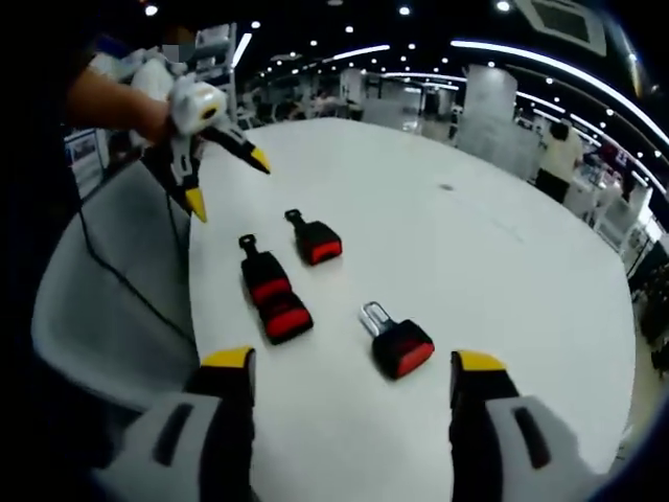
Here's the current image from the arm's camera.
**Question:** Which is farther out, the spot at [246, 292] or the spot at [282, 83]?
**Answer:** spot at [282, 83]

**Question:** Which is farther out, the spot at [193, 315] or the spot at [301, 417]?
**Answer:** spot at [193, 315]

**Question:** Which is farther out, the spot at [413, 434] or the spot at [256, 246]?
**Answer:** spot at [256, 246]

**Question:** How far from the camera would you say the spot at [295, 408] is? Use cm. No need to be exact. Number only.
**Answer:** 17

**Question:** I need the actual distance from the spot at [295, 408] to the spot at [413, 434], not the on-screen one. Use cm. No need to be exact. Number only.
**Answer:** 11

